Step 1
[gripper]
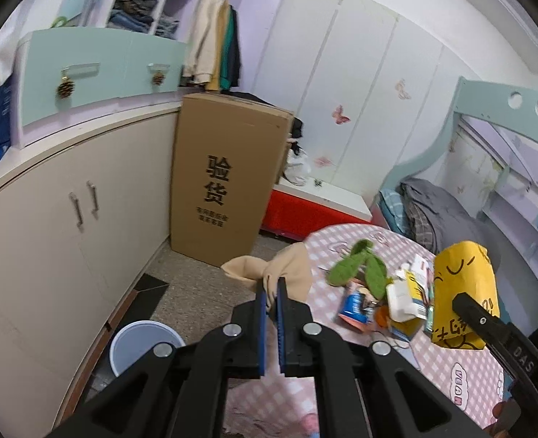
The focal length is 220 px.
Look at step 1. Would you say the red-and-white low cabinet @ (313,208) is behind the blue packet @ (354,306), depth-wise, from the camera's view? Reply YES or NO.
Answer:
YES
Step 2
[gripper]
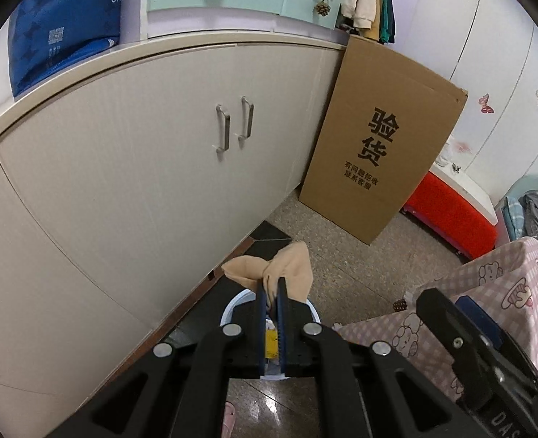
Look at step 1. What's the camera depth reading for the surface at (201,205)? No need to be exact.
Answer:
Estimated at 996 mm.
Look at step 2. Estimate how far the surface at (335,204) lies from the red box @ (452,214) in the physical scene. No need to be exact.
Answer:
Looks like 736 mm.
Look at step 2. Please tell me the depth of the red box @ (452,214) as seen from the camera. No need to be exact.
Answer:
Somewhere near 955 mm.
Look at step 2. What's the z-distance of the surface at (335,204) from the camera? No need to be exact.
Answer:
About 1010 mm from the camera.
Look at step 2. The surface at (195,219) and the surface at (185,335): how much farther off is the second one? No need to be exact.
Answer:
By about 159 mm.
